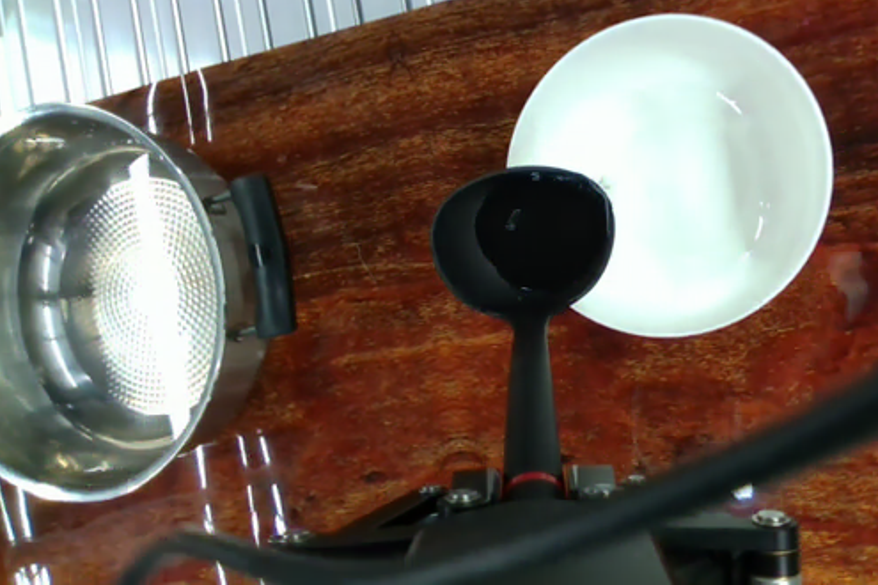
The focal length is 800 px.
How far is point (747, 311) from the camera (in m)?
0.440
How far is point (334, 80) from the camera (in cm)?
61.0
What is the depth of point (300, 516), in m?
0.640
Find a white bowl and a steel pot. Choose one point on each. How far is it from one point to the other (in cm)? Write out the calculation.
White bowl: at (671, 109), depth: about 51.7 cm
Steel pot: at (128, 280), depth: about 66.0 cm
Offset in the image plane: about 43.7 cm
Depth offset = 66.0 - 51.7 = 14.3 cm
Total distance = sqrt(offset in the image plane^2 + depth offset^2) = sqrt(43.7^2 + 14.3^2) = 46.0 cm
